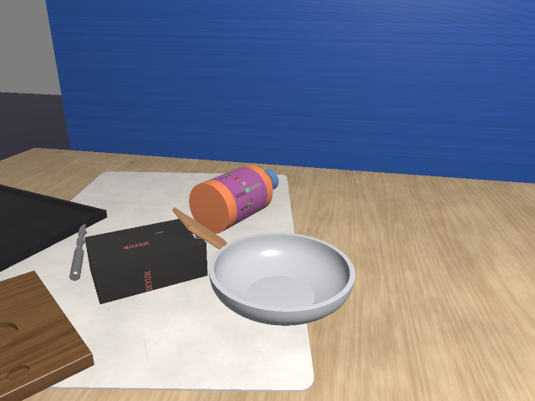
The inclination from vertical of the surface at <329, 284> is 59°.
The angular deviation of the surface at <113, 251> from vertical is 90°.
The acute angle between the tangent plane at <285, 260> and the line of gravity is 57°.
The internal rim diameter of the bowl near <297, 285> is 12 cm.
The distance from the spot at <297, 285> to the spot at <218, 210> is 14 cm.
